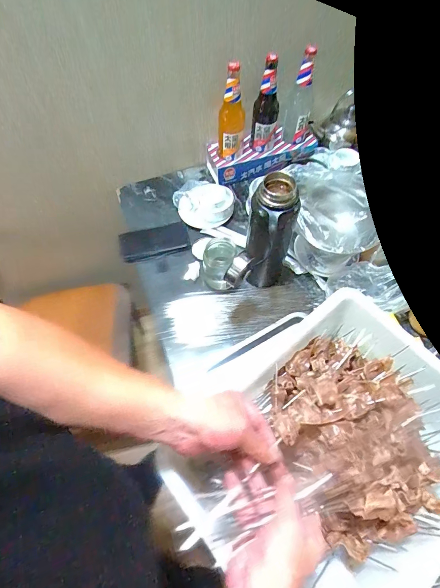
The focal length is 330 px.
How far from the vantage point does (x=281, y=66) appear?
0.709 meters

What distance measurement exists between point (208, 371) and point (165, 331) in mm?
130

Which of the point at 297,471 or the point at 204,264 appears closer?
the point at 297,471

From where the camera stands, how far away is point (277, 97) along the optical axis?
2.506 ft

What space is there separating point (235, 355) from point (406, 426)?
0.323m

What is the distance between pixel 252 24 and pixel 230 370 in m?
0.674

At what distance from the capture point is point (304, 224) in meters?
0.640

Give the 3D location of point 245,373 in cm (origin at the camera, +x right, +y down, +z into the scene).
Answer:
(5.1, 16.0, 65.5)

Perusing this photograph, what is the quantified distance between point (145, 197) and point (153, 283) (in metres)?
0.260

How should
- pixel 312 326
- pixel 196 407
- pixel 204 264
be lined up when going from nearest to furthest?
pixel 196 407 < pixel 312 326 < pixel 204 264

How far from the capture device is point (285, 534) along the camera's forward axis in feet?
1.054

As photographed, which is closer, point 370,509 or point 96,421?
point 96,421

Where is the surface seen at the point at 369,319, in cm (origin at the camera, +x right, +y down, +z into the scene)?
(25.4, 4.3, 55.2)

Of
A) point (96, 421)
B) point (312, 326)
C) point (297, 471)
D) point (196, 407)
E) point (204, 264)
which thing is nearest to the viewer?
point (96, 421)

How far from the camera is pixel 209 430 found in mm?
364

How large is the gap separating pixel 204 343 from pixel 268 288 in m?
0.188

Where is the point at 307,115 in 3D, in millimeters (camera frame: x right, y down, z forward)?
(216, -441, 802)

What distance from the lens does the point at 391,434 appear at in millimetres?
425

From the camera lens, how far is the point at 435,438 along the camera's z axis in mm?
470

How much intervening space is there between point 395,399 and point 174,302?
47.3 centimetres

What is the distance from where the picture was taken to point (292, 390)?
20.88 inches

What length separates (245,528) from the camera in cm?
36.7

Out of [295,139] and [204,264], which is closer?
[204,264]
